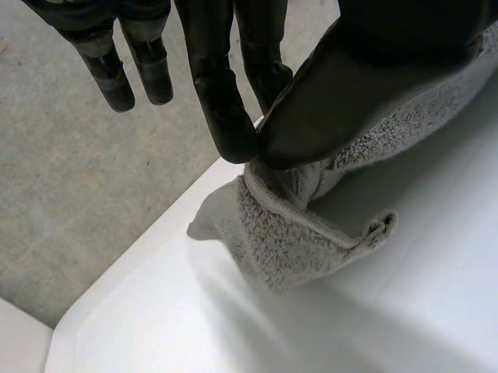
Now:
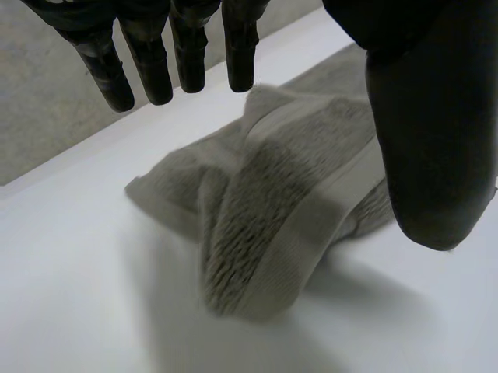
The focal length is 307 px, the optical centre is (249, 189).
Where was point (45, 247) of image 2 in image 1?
[154, 336]
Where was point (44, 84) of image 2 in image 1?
[116, 185]
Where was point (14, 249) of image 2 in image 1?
[130, 341]
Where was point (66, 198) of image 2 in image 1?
[158, 286]
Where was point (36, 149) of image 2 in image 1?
[119, 240]
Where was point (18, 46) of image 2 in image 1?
[93, 161]
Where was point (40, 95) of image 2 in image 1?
[114, 194]
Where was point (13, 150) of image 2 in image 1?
[102, 245]
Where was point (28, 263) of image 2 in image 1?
[145, 353]
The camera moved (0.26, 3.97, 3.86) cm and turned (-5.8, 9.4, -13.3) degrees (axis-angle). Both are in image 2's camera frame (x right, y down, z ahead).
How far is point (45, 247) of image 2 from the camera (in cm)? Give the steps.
In image 1: (154, 336)
Lens distortion: small
Corrected for the turn = (154, 336) rotated by (5.8, -9.4, 13.3) degrees = (71, 277)
Shift in y = 277 - 247 = 30 px
Pixels from centre = 277 - 189 = 88 px
Depth = (focal length · move down - pixels from centre · move ahead) / shift = (307 · 3.97 - 88 · 3.86) / 30 = (1218.79 - 339.68) / 30 = 879.11 / 30 = 29.3 cm
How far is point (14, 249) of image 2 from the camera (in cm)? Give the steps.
In image 1: (130, 341)
Lens distortion: small
Corrected for the turn = (130, 341) rotated by (5.8, -9.4, 13.3) degrees = (43, 278)
Shift in x = 43 - 14 = 29 px
Pixels from centre = 43 - 249 = -206 px
Depth = (focal length · move right - pixels from centre · move ahead) / shift = (307 · 0.26 - (-206) · 3.86) / 29 = (79.82 - (-795.16)) / 29 = 874.98 / 29 = 30.2 cm
